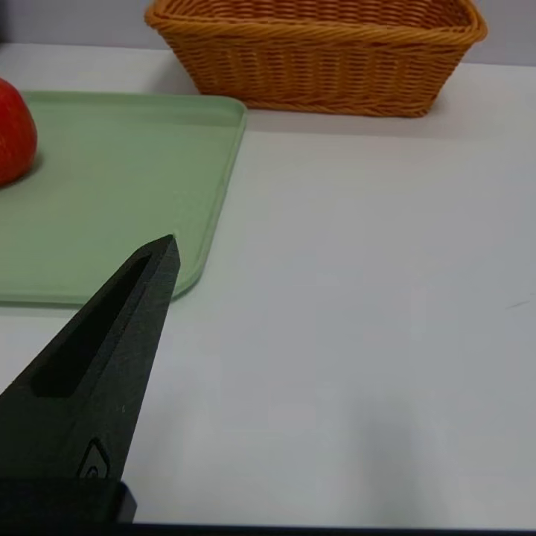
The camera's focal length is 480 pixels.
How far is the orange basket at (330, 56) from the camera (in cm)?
42.4
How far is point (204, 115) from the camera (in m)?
0.454
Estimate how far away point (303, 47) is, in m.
0.406
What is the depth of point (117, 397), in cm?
8.3
